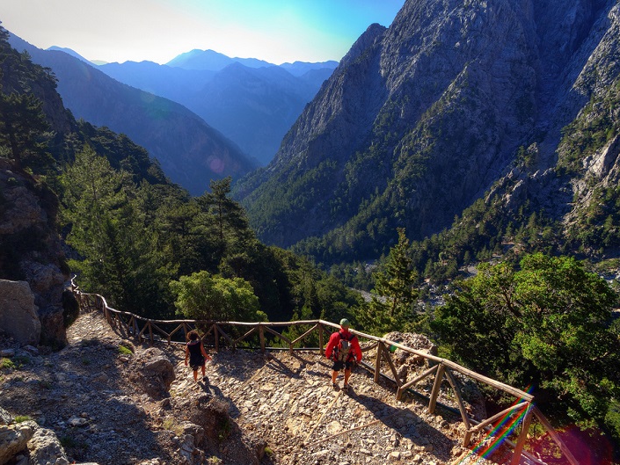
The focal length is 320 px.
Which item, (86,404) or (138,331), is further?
(138,331)

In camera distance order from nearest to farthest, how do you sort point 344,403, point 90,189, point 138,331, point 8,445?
point 8,445 < point 344,403 < point 138,331 < point 90,189

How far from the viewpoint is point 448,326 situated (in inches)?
643

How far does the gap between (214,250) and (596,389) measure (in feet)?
103

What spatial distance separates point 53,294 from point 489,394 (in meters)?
21.5

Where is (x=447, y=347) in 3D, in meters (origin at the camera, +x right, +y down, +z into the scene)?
(7.41, 6.27, 17.82)

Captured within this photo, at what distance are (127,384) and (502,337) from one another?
16.1 meters

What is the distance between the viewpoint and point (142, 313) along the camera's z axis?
21.0 meters

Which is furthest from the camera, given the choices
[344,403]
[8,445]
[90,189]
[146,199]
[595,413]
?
[146,199]

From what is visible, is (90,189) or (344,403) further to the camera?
(90,189)

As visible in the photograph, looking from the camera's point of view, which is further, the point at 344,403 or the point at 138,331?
the point at 138,331

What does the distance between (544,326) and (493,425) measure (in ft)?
26.2

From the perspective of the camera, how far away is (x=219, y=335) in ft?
45.7

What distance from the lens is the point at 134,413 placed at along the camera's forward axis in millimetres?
7673

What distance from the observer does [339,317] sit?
4626 cm

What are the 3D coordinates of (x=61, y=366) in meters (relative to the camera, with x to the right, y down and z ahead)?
(-8.46, 4.54, 10.44)

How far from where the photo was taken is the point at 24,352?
1010 centimetres

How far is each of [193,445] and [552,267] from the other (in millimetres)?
14873

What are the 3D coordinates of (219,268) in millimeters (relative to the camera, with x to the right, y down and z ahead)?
(-9245, 3654, 31978)

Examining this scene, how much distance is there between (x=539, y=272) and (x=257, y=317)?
1464cm

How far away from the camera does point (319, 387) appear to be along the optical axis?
9979mm

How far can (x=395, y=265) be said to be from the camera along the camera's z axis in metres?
27.1

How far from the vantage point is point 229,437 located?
8.10 meters
